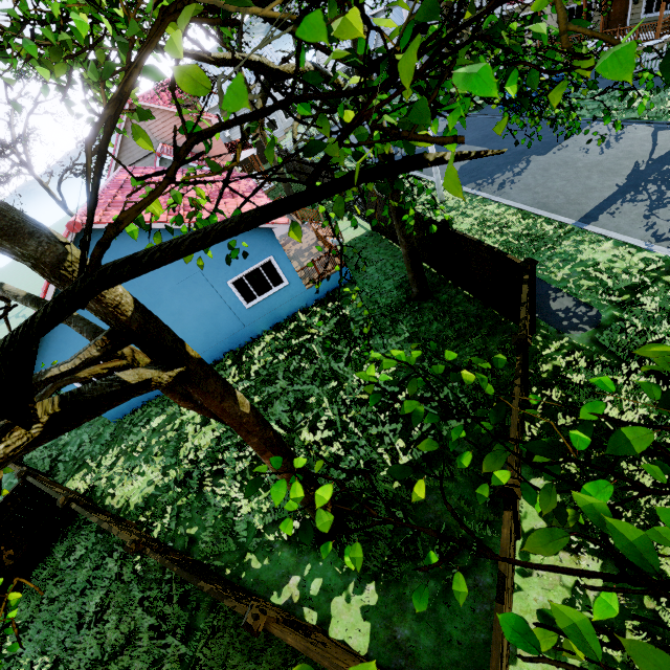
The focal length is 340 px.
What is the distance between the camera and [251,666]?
21.5ft

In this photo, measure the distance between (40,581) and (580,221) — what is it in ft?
69.2

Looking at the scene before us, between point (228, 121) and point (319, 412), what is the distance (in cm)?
986

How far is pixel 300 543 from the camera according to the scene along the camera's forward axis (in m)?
8.09

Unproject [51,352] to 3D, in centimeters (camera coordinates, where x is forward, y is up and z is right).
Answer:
(1188, -61, -1004)

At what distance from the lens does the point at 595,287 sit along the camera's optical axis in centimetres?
987

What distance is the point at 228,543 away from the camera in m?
8.72

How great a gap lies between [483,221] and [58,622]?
19260 millimetres

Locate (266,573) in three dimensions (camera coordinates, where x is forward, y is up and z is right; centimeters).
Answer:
(789, -561, -161)

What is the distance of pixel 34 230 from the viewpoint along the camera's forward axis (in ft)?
8.75

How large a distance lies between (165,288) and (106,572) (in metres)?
8.73

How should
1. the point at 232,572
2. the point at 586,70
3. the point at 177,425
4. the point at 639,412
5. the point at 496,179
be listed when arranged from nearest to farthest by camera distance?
the point at 586,70
the point at 639,412
the point at 232,572
the point at 177,425
the point at 496,179

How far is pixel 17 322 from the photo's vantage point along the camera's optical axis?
32.9 metres

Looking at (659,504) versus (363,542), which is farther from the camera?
(363,542)

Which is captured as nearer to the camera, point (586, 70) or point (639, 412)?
point (586, 70)

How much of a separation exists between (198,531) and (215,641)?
106 inches

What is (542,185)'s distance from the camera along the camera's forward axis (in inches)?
567

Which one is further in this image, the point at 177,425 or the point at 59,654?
the point at 177,425

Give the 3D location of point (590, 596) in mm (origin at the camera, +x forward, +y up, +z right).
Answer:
(5621, -4383, 4295)

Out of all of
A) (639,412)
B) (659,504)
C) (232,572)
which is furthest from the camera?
(232,572)

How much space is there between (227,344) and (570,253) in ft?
43.1

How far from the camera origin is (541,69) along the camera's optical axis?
1558mm

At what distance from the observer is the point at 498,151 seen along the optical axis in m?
1.24
